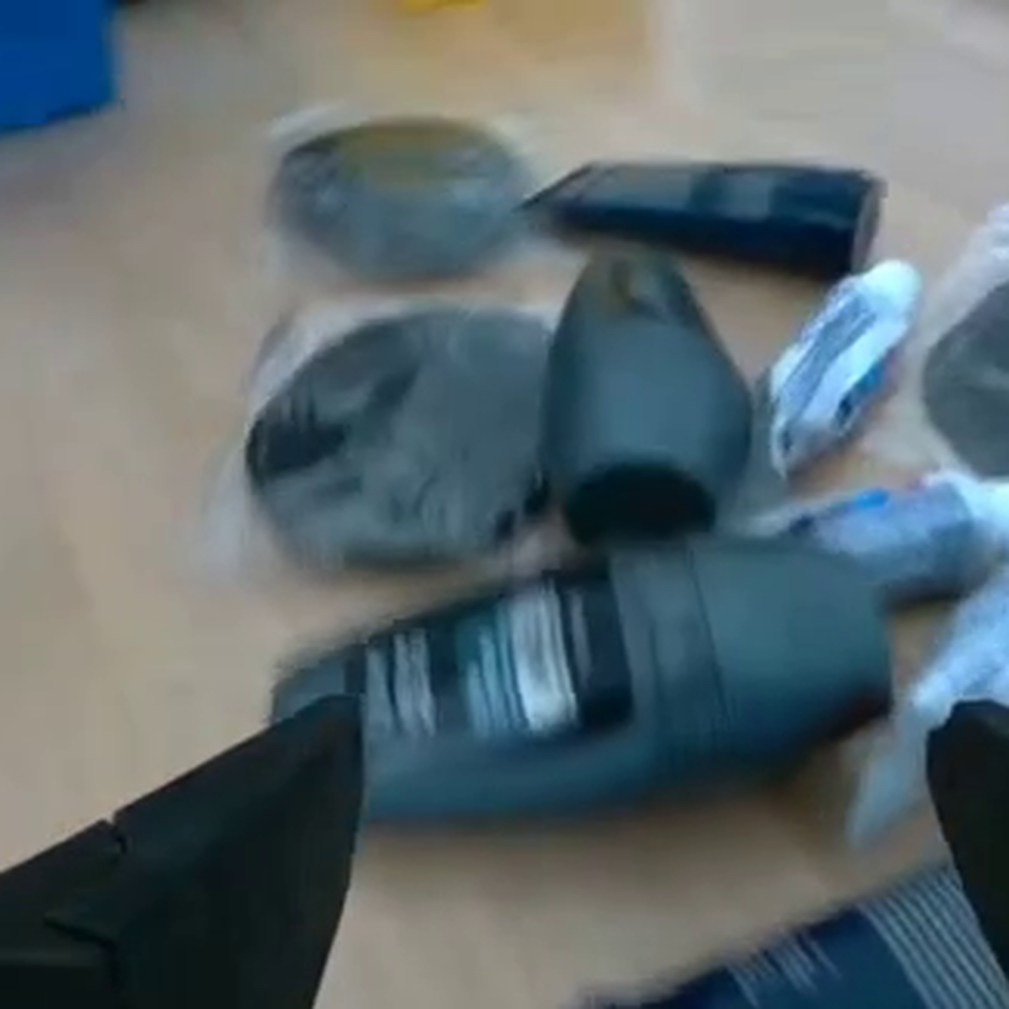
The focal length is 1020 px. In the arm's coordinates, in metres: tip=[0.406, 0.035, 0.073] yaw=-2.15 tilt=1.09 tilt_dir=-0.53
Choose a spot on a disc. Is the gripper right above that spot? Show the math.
Disc: at (394, 437)
Going straight down, the gripper lands at: (656, 986)
Offset right in the image ≈ -0.052 m
Offset up in the image ≈ 0.123 m
Image right, in the arm's axes = (cos(yaw), sin(yaw)) = (cos(-2.15), sin(-2.15)) = (-0.547, -0.837)
Image up, in the arm's axes = (-sin(yaw), cos(yaw)) = (0.837, -0.547)
Move = offset right × image right + offset up × image up = -0.052 × (-0.547, -0.837) + 0.123 × (0.837, -0.547) = (0.131, -0.024) m
Goal = tip + move = (0.406, 0.035) + (0.131, -0.024) = (0.537, 0.011) m
Distance to move = √(0.131² + (-0.024)²) = 0.133 m
Lined up (within 0.02 m)? 0.133 ≥ 0.02, so no
